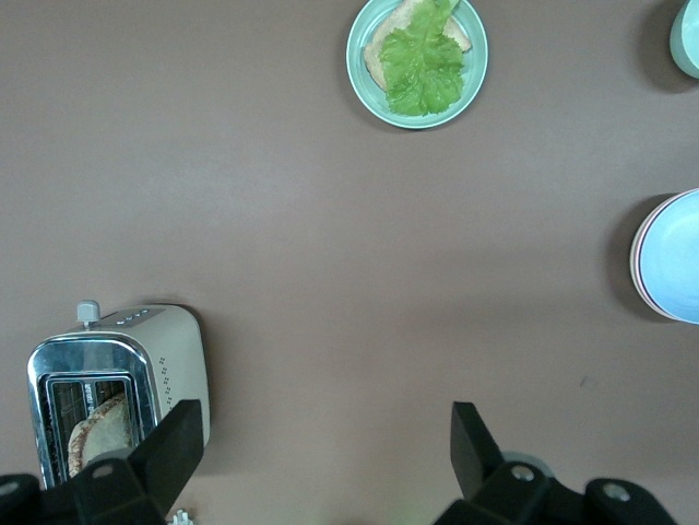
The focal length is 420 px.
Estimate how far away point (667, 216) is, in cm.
61.0
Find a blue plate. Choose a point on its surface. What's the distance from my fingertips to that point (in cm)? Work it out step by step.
Where the fingertips would meet: at (326, 427), depth ≈ 16.4 cm
Blue plate: at (671, 256), depth ≈ 62.7 cm
Forward = object depth − fingertip depth = 62.7 − 16.4 = 46.3 cm
Right of the fingertips ≈ 48.6 cm
Down from the fingertips ≈ -7.8 cm
Total distance = √(forward² + right² + down²) = √(46.3² + 48.6² + (-7.8)²) = 67.6 cm
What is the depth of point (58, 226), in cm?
65.1
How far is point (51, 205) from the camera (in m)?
0.647
